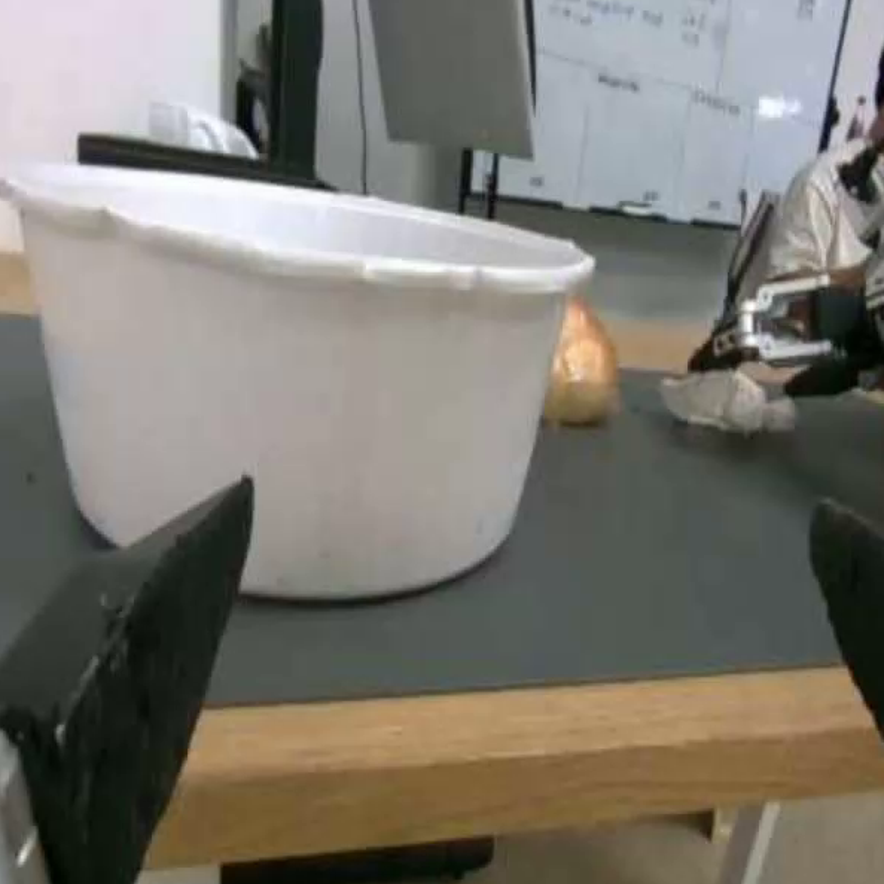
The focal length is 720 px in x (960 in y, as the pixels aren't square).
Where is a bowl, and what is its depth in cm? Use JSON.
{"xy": [295, 390], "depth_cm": 21.4}
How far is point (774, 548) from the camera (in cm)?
35.2
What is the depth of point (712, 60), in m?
2.919
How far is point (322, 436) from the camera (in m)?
0.222
